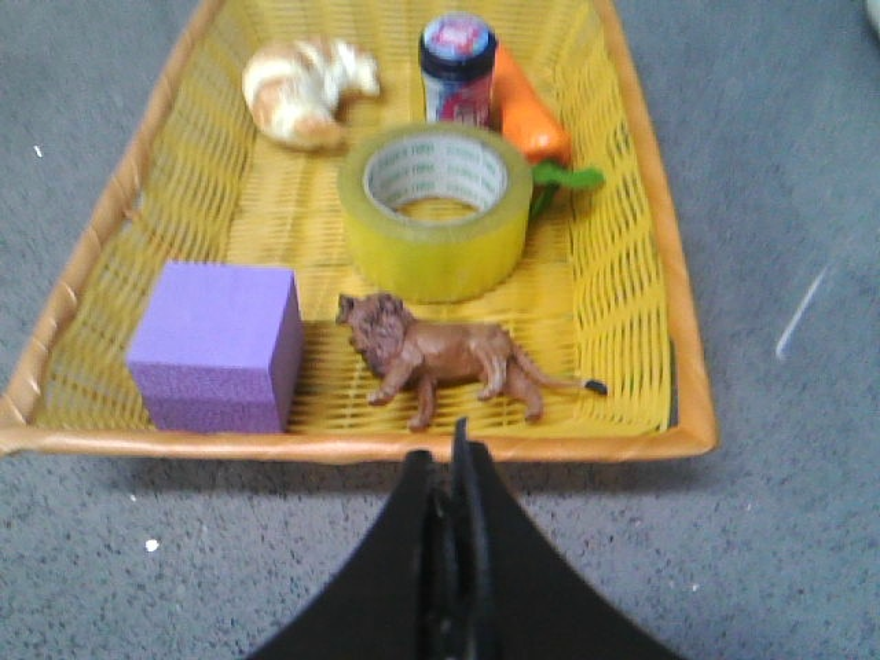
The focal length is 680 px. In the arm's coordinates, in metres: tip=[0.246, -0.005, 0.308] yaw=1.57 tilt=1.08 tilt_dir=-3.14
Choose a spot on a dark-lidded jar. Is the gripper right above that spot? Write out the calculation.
Dark-lidded jar: pixel (457, 44)
Spot straight below the gripper: below the picture
Offset right in the picture ≈ 0.009 m
Offset up in the picture ≈ 0.344 m
Picture right, in the arm's axes = (cos(yaw), sin(yaw)) = (cos(1.57), sin(1.57)) = (0.001, 1.000)
Picture up, in the arm's axes = (-sin(yaw), cos(yaw)) = (-1.000, 0.001)
Move = offset right × picture right + offset up × picture up = 0.009 × (0.001, 1.000) + 0.344 × (-1.000, 0.001) = (-0.344, 0.009) m
Goal = tip + move = (0.246, -0.005) + (-0.344, 0.009) = (-0.098, 0.004) m
Distance to move = √((-0.344)² + 0.009²) = 0.344 m
Lined up (within 0.02 m)? 0.344 ≥ 0.02, so no
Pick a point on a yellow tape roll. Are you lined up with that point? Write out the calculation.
Yellow tape roll: pixel (454, 260)
Spot straight below the gripper: below the picture
Offset right in the picture ≈ 0.002 m
Offset up in the picture ≈ 0.204 m
Picture right, in the arm's axes = (cos(yaw), sin(yaw)) = (cos(1.57), sin(1.57)) = (0.001, 1.000)
Picture up, in the arm's axes = (-sin(yaw), cos(yaw)) = (-1.000, 0.001)
Move = offset right × picture right + offset up × picture up = 0.002 × (0.001, 1.000) + 0.204 × (-1.000, 0.001) = (-0.204, 0.002) m
Goal = tip + move = (0.246, -0.005) + (-0.204, 0.002) = (0.042, -0.003) m
Distance to move = √((-0.204)² + 0.002²) = 0.204 m
Lined up (within 0.02 m)? 0.204 ≥ 0.02, so no
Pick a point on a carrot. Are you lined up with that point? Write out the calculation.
Carrot: pixel (530, 124)
Spot straight below the gripper: below the picture
Offset right in the picture ≈ 0.054 m
Offset up in the picture ≈ 0.325 m
Picture right, in the arm's axes = (cos(yaw), sin(yaw)) = (cos(1.57), sin(1.57)) = (0.001, 1.000)
Picture up, in the arm's axes = (-sin(yaw), cos(yaw)) = (-1.000, 0.001)
Move = offset right × picture right + offset up × picture up = 0.054 × (0.001, 1.000) + 0.325 × (-1.000, 0.001) = (-0.325, 0.054) m
Goal = tip + move = (0.246, -0.005) + (-0.325, 0.054) = (-0.079, 0.049) m
Distance to move = √((-0.325)² + 0.054²) = 0.329 m
Lined up (within 0.02 m)? 0.329 ≥ 0.02, so no
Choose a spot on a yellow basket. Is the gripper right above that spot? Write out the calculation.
Yellow basket: pixel (594, 301)
Spot straight below the gripper: below the picture
Offset right in the picture ≈ 0.077 m
Offset up in the picture ≈ 0.193 m
Picture right, in the arm's axes = (cos(yaw), sin(yaw)) = (cos(1.57), sin(1.57)) = (0.001, 1.000)
Picture up, in the arm's axes = (-sin(yaw), cos(yaw)) = (-1.000, 0.001)
Move = offset right × picture right + offset up × picture up = 0.077 × (0.001, 1.000) + 0.193 × (-1.000, 0.001) = (-0.193, 0.077) m
Goal = tip + move = (0.246, -0.005) + (-0.193, 0.077) = (0.053, 0.072) m
Distance to move = √((-0.193)² + 0.077²) = 0.208 m
Lined up (within 0.02 m)? 0.208 ≥ 0.02, so no
